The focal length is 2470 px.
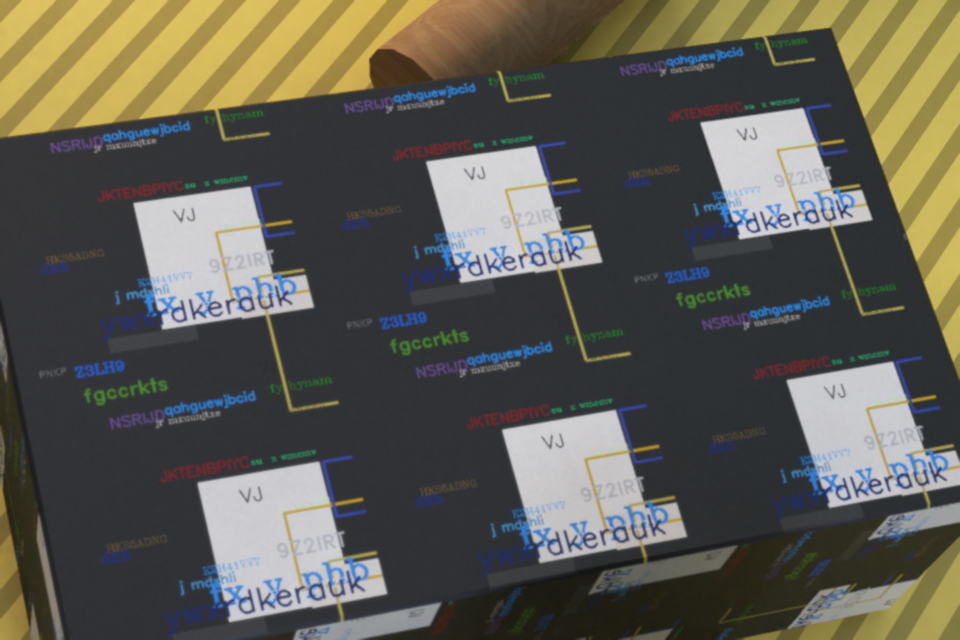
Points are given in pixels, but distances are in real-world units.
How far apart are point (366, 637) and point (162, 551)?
0.04 metres

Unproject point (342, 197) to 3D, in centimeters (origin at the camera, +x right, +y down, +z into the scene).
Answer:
(-2.4, -2.2, 43.6)

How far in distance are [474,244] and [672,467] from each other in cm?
5.3

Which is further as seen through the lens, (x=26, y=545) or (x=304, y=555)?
(x=26, y=545)

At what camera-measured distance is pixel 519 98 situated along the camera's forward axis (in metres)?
0.45

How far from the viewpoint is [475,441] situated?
1.379 feet

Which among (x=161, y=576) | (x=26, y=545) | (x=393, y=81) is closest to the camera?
(x=161, y=576)

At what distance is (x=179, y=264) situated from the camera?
0.42 metres

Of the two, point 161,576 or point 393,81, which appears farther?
point 393,81

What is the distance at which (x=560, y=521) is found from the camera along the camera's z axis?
0.42 metres

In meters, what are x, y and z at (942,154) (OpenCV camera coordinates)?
(0.101, -0.036, 0.540)

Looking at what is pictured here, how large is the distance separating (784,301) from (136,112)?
14.6 centimetres

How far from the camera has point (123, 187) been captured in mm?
429

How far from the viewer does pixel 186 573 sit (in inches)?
15.77

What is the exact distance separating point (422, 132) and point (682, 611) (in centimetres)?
9.9

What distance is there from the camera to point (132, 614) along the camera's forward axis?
396 millimetres

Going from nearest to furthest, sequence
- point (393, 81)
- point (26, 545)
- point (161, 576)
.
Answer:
point (161, 576), point (26, 545), point (393, 81)

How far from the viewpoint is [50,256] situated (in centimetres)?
42.1

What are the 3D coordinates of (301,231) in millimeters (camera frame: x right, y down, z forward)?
(-31, -15, 432)

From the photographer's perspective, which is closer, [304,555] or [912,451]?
[304,555]

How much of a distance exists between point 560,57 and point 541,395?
5.00 inches

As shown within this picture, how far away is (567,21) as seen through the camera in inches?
20.18

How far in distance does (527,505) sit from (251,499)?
0.05 meters
